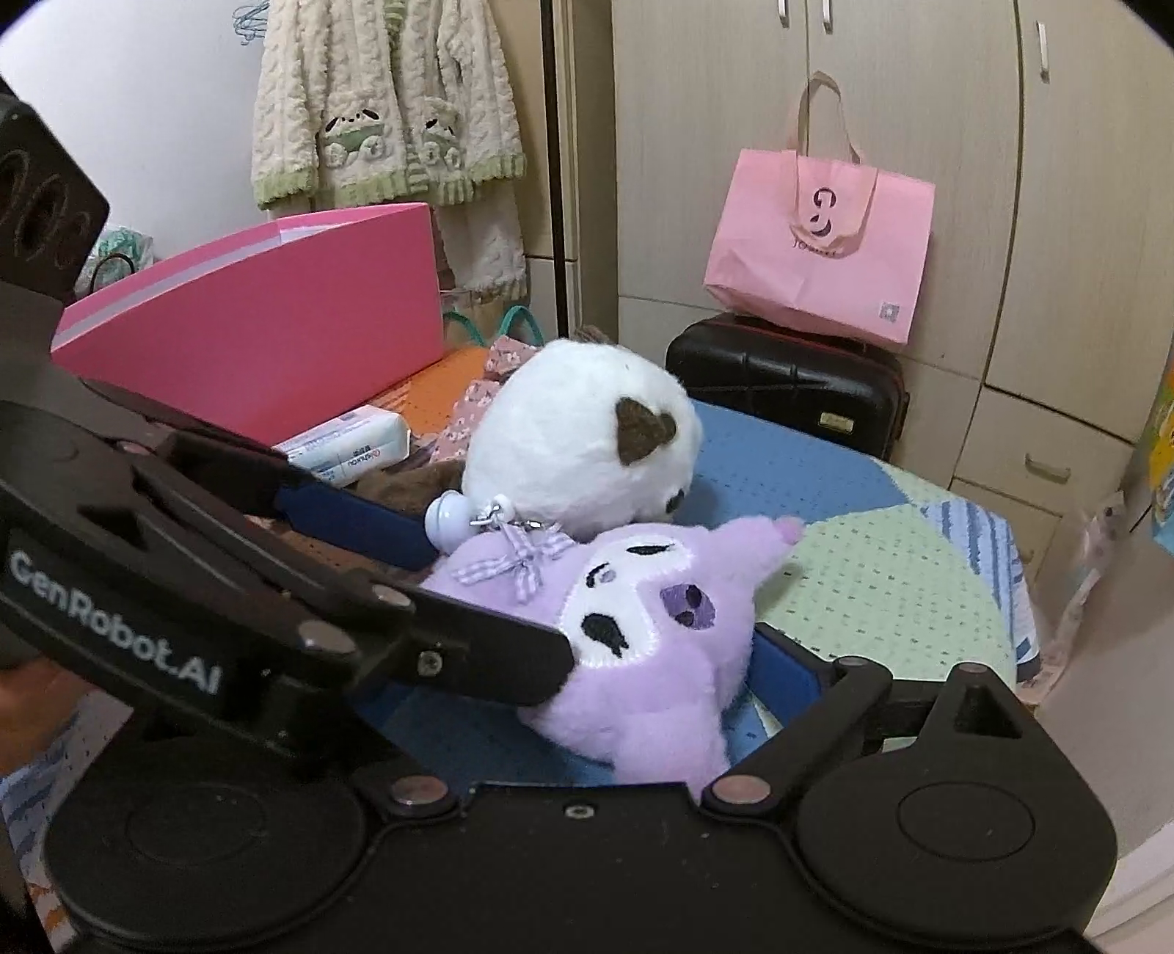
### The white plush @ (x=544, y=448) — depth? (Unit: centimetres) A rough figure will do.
About 16 centimetres from the camera.

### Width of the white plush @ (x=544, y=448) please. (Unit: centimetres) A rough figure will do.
I'd put it at 7 centimetres.

